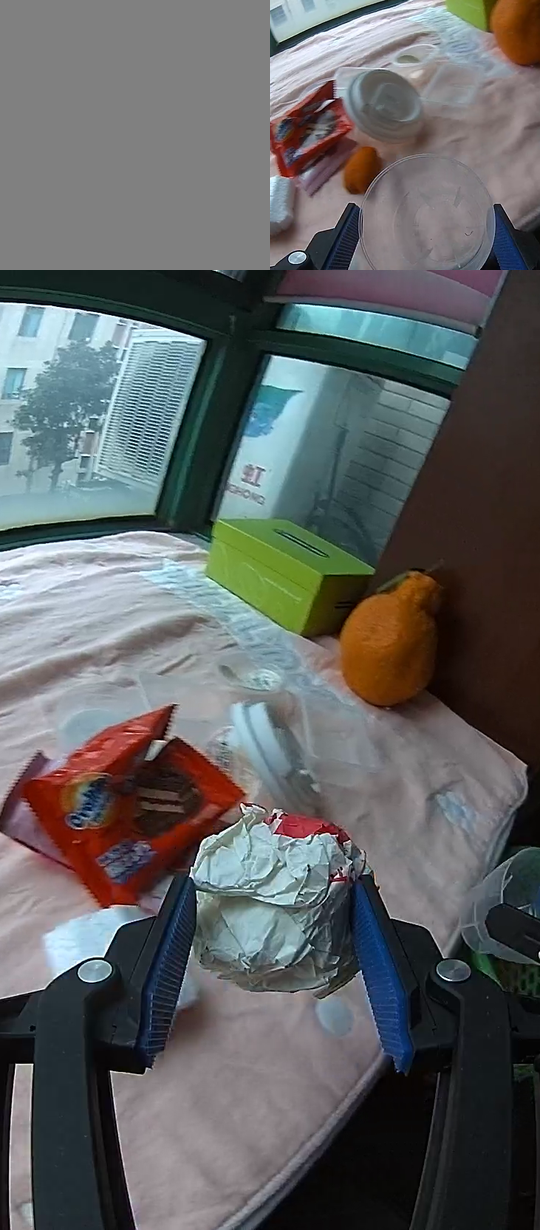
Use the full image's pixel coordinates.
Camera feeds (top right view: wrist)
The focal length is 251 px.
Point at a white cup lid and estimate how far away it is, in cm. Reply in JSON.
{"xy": [384, 106], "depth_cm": 24.4}
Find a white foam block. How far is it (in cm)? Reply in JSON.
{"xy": [270, 209], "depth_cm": 20.7}
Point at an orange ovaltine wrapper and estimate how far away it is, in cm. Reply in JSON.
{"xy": [309, 130], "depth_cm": 27.0}
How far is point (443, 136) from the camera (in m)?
0.266
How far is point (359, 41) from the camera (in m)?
0.524
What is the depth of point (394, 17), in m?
0.596
